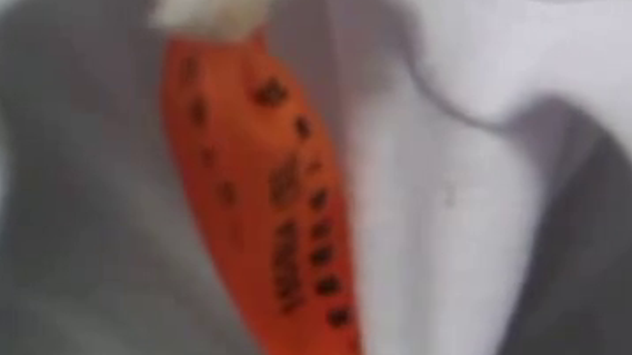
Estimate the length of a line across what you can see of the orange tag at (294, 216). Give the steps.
Real size ≈ 1.6 cm
Endpoints: (208, 244), (344, 201)
Size in pixels = √((344 − 208)² + (244 − 201)²) = 143 px
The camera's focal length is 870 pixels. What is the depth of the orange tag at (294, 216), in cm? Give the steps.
Depth = focal length × real size ÷ size in pixels = 870 × 1.6 ÷ 143 = 9.7 cm
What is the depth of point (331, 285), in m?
0.10
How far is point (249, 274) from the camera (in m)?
0.10
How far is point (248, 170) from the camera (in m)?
0.10
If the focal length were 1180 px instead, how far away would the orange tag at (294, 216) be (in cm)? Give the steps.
Depth = focal length × real size ÷ size in pixels = 1180 × 1.6 ÷ 143 = 13.2 cm
